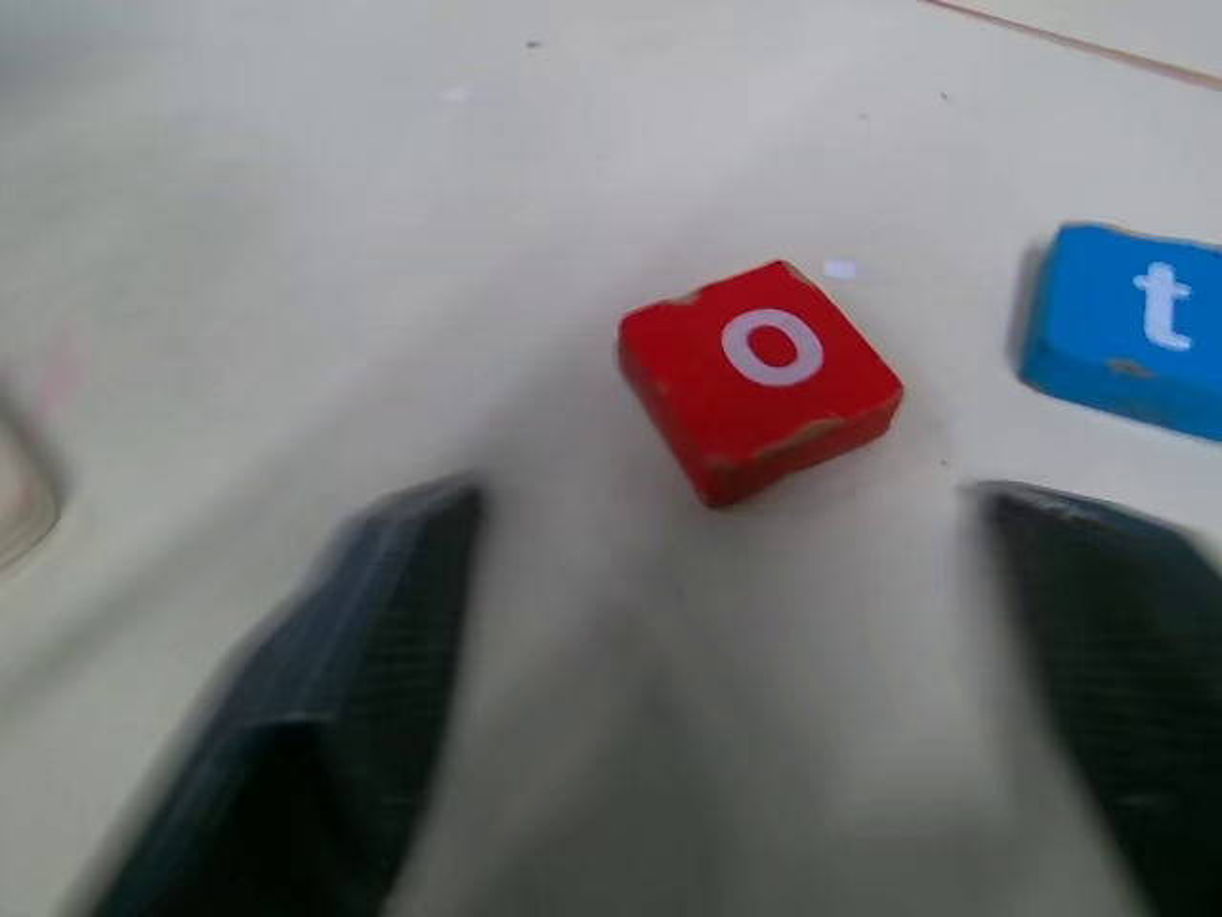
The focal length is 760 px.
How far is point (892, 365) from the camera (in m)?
0.118
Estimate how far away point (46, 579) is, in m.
0.101
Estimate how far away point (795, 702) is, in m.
0.091
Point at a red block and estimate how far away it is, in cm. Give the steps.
Location: (757, 381)
Endpoints: (654, 420), (854, 330)
Span in the image = √((854 - 654)² + (420 - 330)²) = 219 px
Actual span ≈ 3.3 cm
Depth = focal length · actual span / span in the image = 760 · 3.3 / 219 = 11.5 cm
